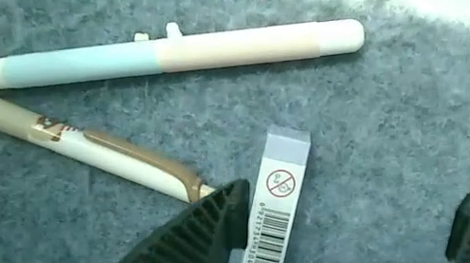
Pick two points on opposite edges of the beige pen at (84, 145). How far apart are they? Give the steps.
True span ≈ 1.2 cm
Endpoints: (79, 160), (90, 131)
Apparent span = sqrt((90 - 79)^2 + (160 - 131)^2) = 31 px
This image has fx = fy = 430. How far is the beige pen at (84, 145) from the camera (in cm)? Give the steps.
Depth = focal length * true span / apparent span = 430 * 1.2 / 31 = 16.6 cm
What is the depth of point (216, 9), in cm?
15.5
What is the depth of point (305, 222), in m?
0.165
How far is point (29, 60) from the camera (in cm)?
15.4
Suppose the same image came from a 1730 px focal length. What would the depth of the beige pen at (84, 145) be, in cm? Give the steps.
Depth = focal length * true span / apparent span = 1730 * 1.2 / 31 = 67.0 cm
